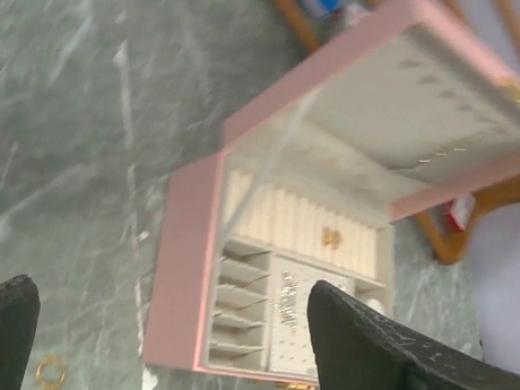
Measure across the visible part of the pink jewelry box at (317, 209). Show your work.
Physical span: about 33.3 cm
Edges: (149, 363), (490, 52)
Span in the image = sqrt((490 - 149)^2 + (363 - 52)^2) = 462 px
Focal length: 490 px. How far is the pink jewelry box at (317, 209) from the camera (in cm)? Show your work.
Depth = focal length * physical span / span in the image = 490 * 33.3 / 462 = 35.3 cm
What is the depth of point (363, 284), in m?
0.48
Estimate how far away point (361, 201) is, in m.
0.48
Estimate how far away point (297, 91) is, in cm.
33.5
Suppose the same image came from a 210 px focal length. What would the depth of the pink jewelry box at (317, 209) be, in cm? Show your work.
Depth = focal length * physical span / span in the image = 210 * 33.3 / 462 = 15.1 cm
